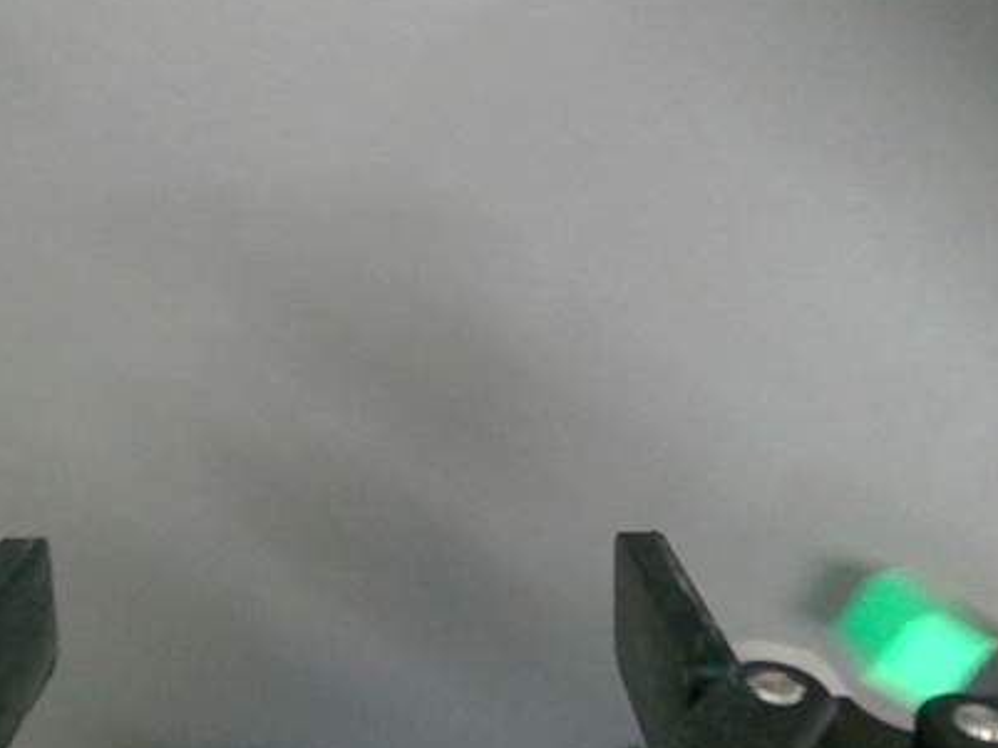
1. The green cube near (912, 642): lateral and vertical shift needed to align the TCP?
9.5 inches to the right / 5.7 inches down.
